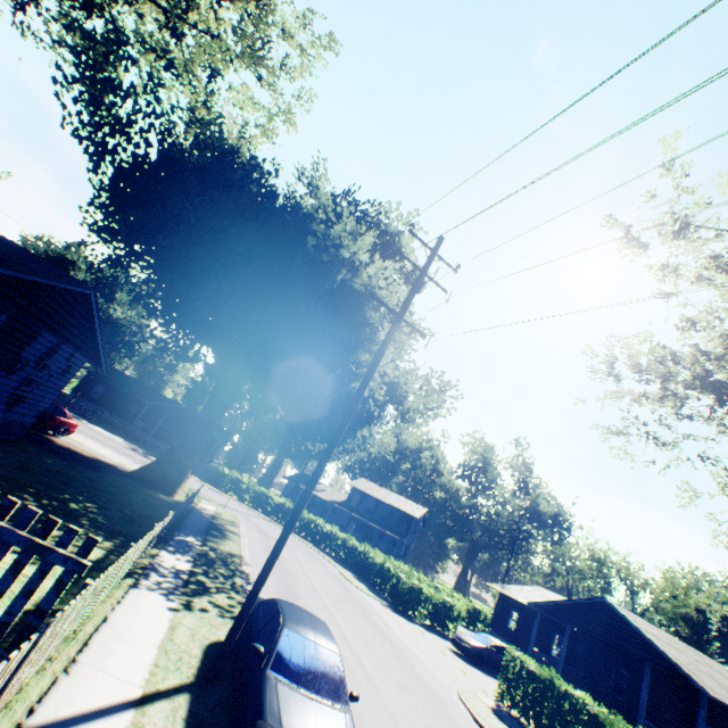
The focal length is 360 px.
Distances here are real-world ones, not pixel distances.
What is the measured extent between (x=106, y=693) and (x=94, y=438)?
29145 millimetres

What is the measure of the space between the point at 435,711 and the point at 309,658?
26.3 ft

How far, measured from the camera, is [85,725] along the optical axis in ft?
15.3

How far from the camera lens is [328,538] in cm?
3703

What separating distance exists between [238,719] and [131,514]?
38.5ft

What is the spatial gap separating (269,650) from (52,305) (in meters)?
14.3

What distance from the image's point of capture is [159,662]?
6.60 meters

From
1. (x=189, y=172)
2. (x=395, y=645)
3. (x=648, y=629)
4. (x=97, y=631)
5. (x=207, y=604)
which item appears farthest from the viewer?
(x=648, y=629)

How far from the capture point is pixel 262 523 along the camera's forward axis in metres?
31.4

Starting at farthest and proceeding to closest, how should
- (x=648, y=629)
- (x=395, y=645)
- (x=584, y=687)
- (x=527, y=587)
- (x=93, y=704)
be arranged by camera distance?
(x=527, y=587)
(x=584, y=687)
(x=648, y=629)
(x=395, y=645)
(x=93, y=704)

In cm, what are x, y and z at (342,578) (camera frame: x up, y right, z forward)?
(-1540, -151, 2614)

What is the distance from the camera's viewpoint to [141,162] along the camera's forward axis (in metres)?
18.8

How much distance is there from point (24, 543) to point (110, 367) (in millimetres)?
60028

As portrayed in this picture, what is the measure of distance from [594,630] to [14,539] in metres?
29.1

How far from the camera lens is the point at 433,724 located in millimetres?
10461

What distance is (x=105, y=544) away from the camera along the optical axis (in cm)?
1059

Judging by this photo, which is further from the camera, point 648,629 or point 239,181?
point 648,629

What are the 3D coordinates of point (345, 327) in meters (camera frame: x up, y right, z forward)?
(2.14, -1.09, 21.09)

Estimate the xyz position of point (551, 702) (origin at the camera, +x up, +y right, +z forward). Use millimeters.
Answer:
(-13749, 7603, 14789)

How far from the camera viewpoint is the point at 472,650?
69.9 feet

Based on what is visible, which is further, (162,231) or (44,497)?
(162,231)

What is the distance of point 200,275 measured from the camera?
1677 centimetres

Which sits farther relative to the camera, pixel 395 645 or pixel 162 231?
pixel 162 231
